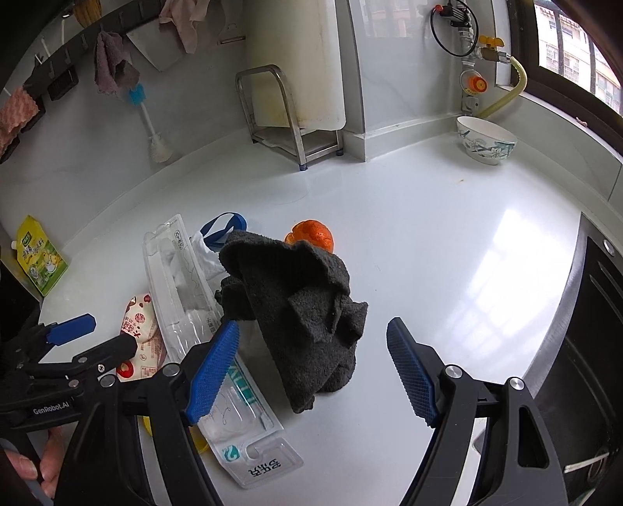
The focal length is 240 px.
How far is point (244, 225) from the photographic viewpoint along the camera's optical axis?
0.248 m

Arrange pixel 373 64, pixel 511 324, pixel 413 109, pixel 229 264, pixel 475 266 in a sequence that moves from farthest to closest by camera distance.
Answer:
pixel 413 109, pixel 373 64, pixel 475 266, pixel 511 324, pixel 229 264

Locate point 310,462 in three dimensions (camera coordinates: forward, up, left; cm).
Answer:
(12.0, -13.0, 0.1)

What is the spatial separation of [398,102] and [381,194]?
18.8 centimetres

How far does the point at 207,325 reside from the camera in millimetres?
163

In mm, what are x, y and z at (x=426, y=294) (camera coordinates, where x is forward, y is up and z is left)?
(186, -24, -96)

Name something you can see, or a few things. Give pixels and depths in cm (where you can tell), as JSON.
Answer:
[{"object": "bottle brush", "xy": [150, 120], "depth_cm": 32.0}, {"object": "steel rack", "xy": [284, 116]}, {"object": "patterned bowl", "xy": [486, 140], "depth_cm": 26.1}, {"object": "dark sink", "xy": [584, 350]}, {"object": "white cutting board", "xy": [295, 58]}]

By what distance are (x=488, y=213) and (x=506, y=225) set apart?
0.095 ft

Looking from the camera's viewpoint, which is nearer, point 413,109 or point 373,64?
point 373,64

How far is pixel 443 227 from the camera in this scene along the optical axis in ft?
0.756

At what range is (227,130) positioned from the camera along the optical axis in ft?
1.405

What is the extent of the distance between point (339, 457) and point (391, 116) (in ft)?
1.416

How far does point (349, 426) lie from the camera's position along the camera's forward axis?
0.437ft

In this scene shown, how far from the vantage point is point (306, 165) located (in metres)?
0.343

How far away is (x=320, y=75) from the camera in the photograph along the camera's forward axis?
20.3 cm

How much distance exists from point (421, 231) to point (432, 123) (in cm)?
29.1

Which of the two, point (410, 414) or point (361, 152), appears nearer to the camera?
point (410, 414)

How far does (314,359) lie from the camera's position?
0.375 ft
